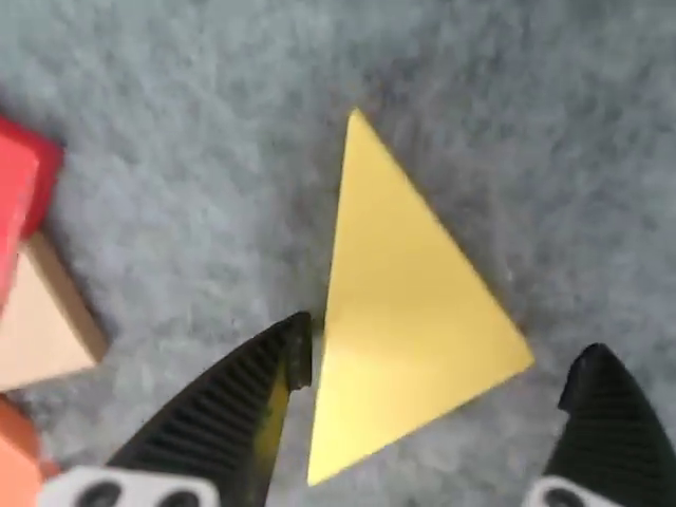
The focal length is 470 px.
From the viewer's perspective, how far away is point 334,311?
0.112 meters

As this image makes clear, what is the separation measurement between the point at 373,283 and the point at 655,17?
8.0 cm

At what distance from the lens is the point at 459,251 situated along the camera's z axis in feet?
0.350

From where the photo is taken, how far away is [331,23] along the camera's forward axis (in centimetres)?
9.8

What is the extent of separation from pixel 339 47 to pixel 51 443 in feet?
0.439

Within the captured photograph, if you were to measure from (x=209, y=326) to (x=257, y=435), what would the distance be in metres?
0.045

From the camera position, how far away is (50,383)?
132 millimetres

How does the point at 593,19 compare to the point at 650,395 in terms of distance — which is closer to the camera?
the point at 593,19

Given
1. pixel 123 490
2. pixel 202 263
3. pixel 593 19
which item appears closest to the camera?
pixel 123 490

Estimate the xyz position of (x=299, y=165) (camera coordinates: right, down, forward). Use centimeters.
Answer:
(-1.1, -2.0, 10.9)

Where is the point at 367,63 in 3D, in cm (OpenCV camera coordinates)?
(0.4, -4.0, 10.1)

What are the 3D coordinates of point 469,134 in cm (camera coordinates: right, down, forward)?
(2.7, -2.6, 10.5)

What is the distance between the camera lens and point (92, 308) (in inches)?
4.85

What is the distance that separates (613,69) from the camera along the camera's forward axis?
10.0cm

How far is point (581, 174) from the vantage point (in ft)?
0.354

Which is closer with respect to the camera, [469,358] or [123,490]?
[123,490]

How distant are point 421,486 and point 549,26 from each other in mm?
124

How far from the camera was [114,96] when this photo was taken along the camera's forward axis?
4.13 inches

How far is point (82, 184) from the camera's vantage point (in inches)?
4.40

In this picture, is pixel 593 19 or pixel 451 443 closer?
pixel 593 19

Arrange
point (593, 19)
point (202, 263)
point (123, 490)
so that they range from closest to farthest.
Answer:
1. point (123, 490)
2. point (593, 19)
3. point (202, 263)

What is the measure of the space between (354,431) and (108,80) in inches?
3.96
